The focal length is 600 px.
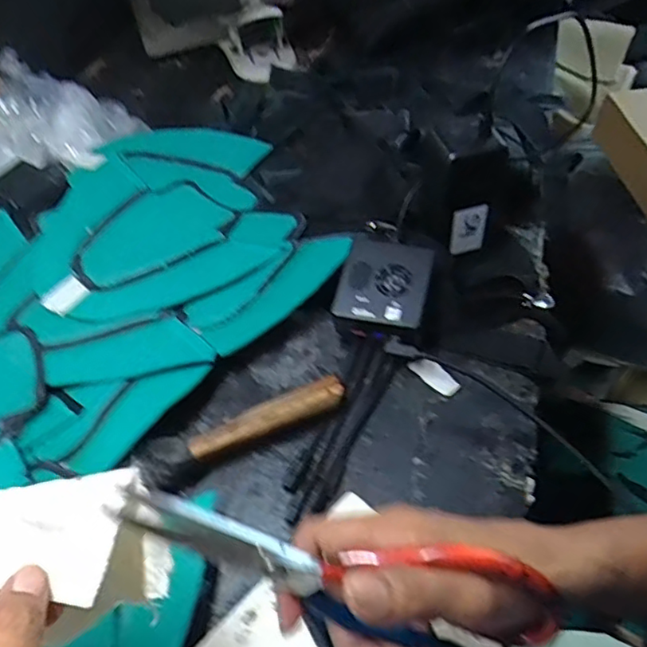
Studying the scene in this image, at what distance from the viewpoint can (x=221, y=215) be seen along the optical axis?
604mm

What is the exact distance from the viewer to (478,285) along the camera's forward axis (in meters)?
0.534

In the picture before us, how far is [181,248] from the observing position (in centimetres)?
57.0

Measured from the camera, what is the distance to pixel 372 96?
75.4cm

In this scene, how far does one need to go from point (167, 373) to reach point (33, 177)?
0.937 feet

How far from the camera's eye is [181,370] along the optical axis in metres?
0.478

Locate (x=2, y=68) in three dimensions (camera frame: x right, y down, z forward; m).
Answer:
(-0.336, -0.267, 0.650)

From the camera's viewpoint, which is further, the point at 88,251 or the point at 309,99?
the point at 309,99

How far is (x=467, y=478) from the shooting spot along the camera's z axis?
436 millimetres

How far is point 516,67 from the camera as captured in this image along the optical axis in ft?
2.453

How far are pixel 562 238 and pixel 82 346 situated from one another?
627 mm

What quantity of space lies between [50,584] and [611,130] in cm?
83.0

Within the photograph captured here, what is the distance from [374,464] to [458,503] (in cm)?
6.7

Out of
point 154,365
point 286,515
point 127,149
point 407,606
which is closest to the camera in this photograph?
point 407,606

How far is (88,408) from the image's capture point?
46.2 cm

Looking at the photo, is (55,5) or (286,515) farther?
(55,5)

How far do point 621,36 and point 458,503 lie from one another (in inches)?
42.24

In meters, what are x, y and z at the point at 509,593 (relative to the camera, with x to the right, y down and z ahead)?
(0.074, 0.107, 0.233)

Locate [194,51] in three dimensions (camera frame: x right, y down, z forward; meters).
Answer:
(-0.182, -0.384, 0.868)

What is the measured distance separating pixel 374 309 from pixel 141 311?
0.199m

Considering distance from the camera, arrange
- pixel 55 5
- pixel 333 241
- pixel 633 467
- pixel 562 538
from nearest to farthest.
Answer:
pixel 562 538
pixel 333 241
pixel 55 5
pixel 633 467

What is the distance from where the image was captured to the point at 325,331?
530 mm

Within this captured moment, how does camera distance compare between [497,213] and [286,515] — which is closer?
[286,515]
